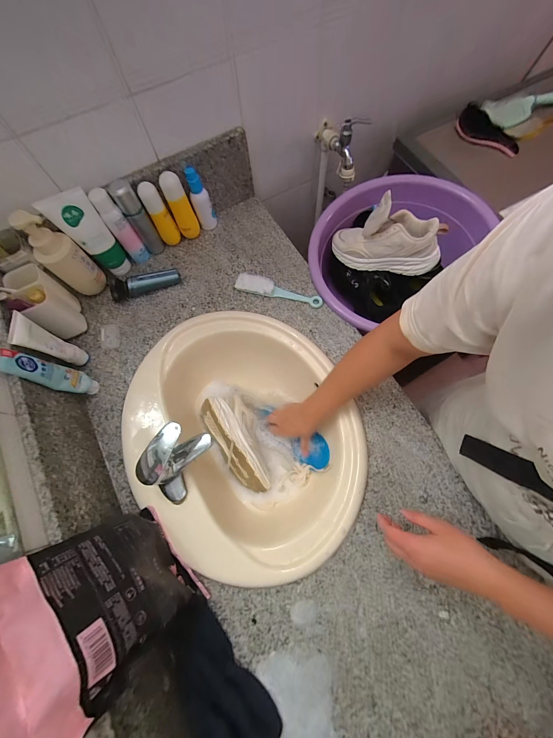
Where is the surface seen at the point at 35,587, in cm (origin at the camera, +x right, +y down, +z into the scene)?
(-26.7, 24.3, 29.6)

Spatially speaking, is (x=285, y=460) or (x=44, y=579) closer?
(x=44, y=579)

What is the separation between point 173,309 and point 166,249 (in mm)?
177

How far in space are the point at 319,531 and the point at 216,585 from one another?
0.658 feet

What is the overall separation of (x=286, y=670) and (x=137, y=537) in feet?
1.03

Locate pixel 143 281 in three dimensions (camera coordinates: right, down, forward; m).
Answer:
(-0.309, -0.203, 0.634)

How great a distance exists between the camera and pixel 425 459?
1.673 ft

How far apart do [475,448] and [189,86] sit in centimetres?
82.8

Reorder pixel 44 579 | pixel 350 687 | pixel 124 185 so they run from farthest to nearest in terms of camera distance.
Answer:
pixel 124 185
pixel 350 687
pixel 44 579

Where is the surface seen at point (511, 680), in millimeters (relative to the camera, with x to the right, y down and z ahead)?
(368, 488, 414)

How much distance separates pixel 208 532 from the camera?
476 mm

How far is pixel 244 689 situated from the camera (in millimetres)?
408

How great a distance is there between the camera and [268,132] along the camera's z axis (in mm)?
687

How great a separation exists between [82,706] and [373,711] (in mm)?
412

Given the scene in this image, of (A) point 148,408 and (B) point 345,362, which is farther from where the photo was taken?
(A) point 148,408

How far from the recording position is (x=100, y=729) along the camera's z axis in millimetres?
295

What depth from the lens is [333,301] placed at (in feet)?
2.01

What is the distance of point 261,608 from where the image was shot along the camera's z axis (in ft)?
1.47

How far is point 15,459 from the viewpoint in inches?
15.23

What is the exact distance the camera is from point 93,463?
1.659ft

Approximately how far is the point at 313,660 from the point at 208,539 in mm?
248

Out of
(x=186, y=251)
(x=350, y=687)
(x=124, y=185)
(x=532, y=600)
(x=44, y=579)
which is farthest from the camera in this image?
(x=186, y=251)

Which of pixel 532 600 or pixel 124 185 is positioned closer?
pixel 532 600
